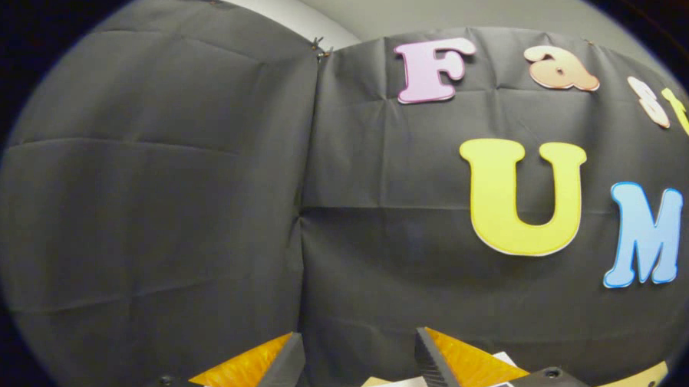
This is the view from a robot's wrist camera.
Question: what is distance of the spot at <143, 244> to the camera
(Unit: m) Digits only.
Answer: 0.430

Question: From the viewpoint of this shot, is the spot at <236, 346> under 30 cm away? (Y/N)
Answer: N.

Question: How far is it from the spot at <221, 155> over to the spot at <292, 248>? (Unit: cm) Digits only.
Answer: 44.2

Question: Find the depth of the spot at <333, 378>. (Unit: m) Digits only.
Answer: 0.697

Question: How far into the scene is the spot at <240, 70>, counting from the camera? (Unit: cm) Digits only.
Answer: 69.3

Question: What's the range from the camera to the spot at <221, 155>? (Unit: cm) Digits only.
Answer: 64.9

